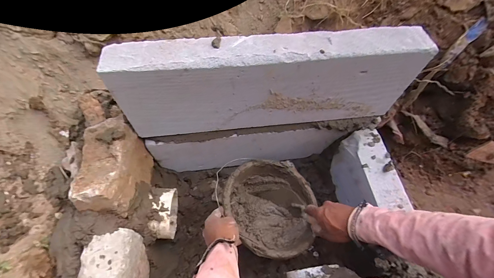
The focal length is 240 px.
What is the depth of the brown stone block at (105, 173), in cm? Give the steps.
Edge pixels: (120, 115), (120, 216)
Actual size ≈ 21.4 cm
Size in pixels = 216 - 115 = 101 px
Depth = focal length × actual size / size in pixels = 240 × 21.4 / 101 = 50.9 cm
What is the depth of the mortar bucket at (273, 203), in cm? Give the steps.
Edge pixels: (269, 159), (269, 258)
Actual size ≈ 24.9 cm
Size in pixels = 258 - 159 = 99 px
Depth = focal length × actual size / size in pixels = 240 × 24.9 / 99 = 60.4 cm
